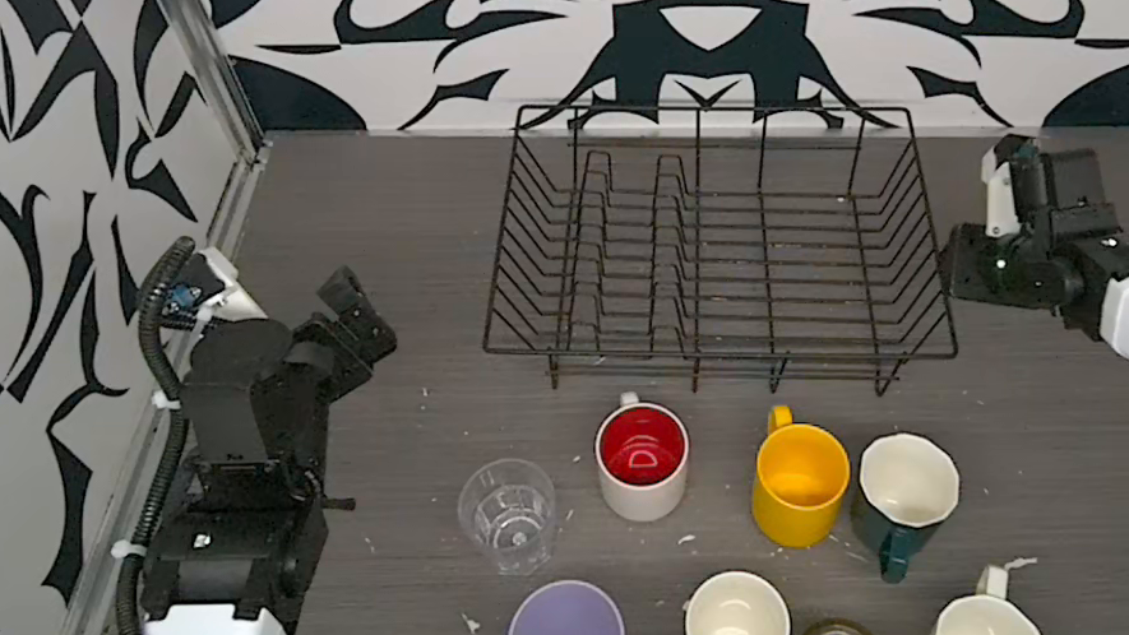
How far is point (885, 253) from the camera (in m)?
1.083
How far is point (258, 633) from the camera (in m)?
0.505
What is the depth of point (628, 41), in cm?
116.9
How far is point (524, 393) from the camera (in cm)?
99.5
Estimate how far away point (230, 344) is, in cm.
56.4
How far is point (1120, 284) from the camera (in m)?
0.627
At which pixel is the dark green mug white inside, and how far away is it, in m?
(905, 480), 0.859 m
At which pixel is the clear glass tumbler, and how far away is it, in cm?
(507, 511), 91.0 cm
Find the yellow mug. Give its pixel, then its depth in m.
(801, 476), 0.914 m
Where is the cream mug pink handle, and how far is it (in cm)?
(736, 625), 83.8 cm
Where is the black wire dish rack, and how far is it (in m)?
(695, 236), 1.103 m
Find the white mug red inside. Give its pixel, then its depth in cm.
(641, 449), 93.7 cm
